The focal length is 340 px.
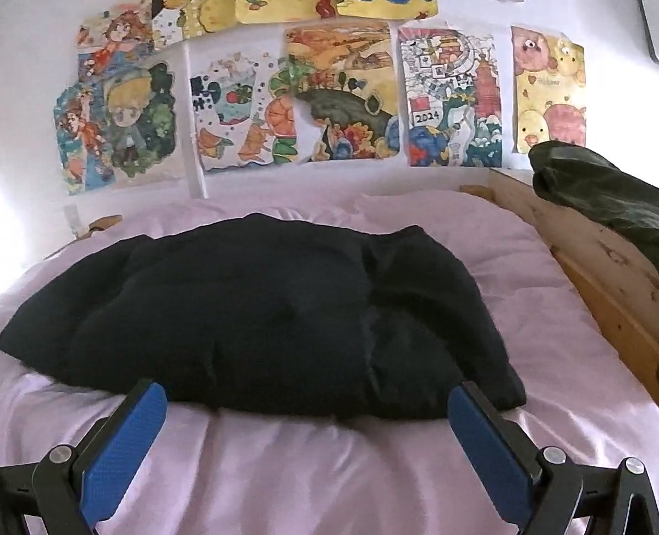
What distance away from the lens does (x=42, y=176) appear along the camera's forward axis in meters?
0.84

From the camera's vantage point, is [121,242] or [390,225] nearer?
[121,242]

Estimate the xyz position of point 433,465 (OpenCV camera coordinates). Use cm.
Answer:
(6.8, 12.6, 18.4)

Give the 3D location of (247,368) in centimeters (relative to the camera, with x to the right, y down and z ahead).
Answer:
(-5.8, 7.2, 23.0)

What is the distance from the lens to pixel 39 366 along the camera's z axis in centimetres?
24.3

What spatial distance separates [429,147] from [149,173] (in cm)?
76.7

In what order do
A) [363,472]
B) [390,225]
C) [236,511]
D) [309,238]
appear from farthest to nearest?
[390,225]
[309,238]
[363,472]
[236,511]

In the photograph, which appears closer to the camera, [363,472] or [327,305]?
[363,472]

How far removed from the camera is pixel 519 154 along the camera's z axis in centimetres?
78.4

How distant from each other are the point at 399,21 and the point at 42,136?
1.16 meters

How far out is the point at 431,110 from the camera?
0.76 meters

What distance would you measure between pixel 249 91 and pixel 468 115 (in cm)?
55.8

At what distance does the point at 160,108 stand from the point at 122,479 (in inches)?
37.18

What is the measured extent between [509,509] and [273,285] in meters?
0.25

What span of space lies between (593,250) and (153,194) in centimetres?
103.6

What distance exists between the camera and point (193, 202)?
0.77 m

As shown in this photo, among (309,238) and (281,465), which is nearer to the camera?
(281,465)

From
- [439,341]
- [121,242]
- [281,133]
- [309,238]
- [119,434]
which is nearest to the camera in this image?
[119,434]

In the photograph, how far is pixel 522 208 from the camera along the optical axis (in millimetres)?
639

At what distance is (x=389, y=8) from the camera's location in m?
0.64

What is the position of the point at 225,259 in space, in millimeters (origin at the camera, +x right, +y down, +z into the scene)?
(-98, -8, 311)

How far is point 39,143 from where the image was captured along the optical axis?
31.01 inches

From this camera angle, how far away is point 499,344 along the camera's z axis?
0.22 meters
